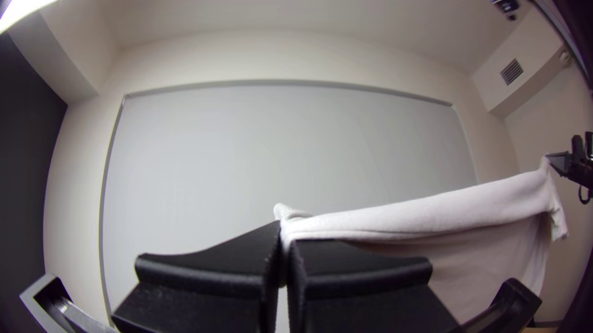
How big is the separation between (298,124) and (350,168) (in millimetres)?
252

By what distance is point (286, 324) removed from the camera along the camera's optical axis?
57.5 cm

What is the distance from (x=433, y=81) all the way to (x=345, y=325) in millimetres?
1359

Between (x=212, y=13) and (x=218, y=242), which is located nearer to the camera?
(x=218, y=242)

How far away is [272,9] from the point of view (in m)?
0.852

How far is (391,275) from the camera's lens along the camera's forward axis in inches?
1.50

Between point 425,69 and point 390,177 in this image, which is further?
point 425,69

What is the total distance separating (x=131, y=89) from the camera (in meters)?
0.808

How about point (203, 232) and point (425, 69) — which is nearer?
point (203, 232)

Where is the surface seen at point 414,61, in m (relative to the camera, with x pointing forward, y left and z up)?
(0.962, -0.775, 0.632)

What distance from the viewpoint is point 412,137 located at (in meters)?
0.814

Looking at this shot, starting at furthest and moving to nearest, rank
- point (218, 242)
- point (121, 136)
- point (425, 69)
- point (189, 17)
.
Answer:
point (425, 69)
point (189, 17)
point (121, 136)
point (218, 242)

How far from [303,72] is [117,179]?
0.924 m

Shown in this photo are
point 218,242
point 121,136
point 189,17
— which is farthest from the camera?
point 189,17

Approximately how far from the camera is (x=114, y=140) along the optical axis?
2.424ft

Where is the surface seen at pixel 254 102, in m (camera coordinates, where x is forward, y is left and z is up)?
(0.818, 0.112, 0.265)

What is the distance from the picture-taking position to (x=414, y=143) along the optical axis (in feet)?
2.644

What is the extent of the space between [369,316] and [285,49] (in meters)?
1.059

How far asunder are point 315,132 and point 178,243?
64.1 cm

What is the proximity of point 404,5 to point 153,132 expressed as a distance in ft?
4.576

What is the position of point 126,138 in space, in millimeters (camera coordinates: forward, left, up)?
(746, 682, 134)

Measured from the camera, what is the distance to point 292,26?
94.7 centimetres

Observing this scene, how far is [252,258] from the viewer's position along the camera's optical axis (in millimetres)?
51
